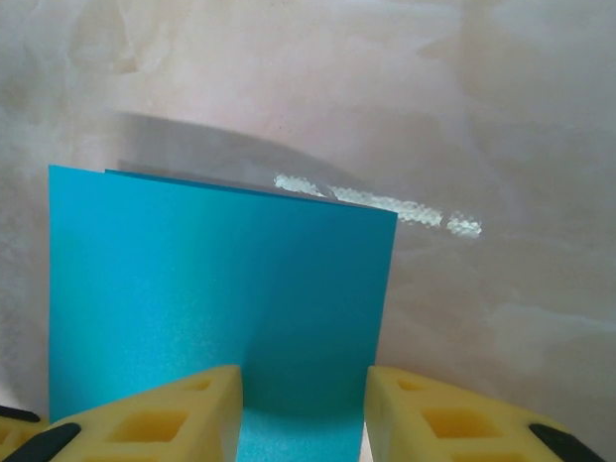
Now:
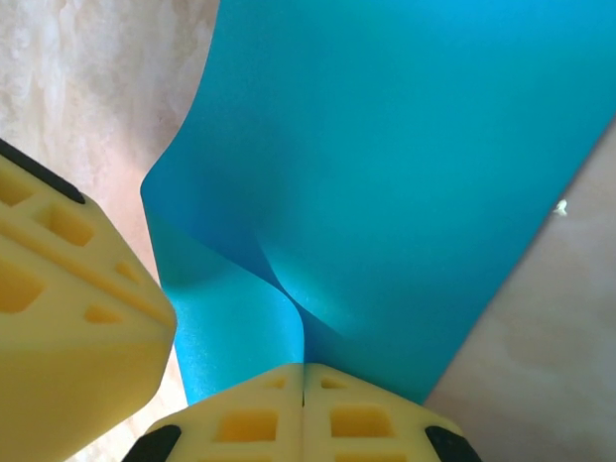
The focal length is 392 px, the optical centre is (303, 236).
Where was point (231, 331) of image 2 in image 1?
out of view
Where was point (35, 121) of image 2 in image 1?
out of view
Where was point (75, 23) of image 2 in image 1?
out of view
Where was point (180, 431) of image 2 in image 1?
on the gripper
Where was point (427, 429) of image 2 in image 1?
on the gripper
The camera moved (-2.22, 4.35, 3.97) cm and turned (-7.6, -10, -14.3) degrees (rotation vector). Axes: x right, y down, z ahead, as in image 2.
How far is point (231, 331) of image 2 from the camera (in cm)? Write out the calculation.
Same point in image 1: out of view, so can't triangulate
Depth by eye ≈ 11.0 cm
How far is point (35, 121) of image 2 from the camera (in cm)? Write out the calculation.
Same point in image 1: out of view, so can't triangulate
Depth by eye ≈ 20.4 cm
